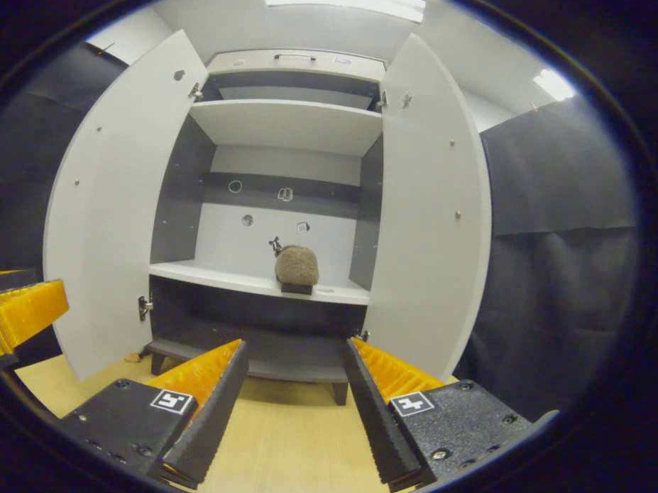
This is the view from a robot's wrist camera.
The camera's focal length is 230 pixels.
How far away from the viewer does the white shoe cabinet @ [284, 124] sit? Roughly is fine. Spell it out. Five hundred twenty millimetres
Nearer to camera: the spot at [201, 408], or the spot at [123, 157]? The spot at [201, 408]
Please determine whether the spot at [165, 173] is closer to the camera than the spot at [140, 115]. No
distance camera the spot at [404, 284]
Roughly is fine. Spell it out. Two hundred ninety-nine millimetres
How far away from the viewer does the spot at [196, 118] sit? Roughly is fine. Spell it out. Four hundred thirty-nine millimetres
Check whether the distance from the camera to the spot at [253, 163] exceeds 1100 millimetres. No
